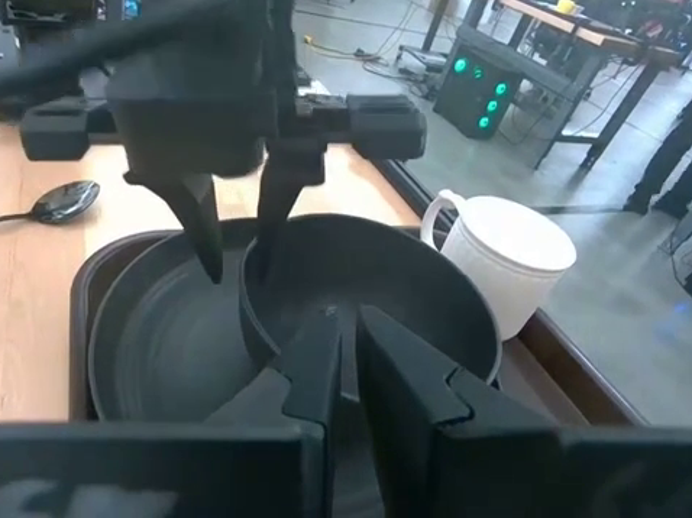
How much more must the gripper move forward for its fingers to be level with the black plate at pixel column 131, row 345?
Something like 5.6 inches.

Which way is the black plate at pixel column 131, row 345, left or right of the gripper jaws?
Looks like left.

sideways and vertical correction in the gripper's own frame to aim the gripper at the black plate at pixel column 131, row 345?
Shift 4.4 inches to the left and 3.5 inches down.

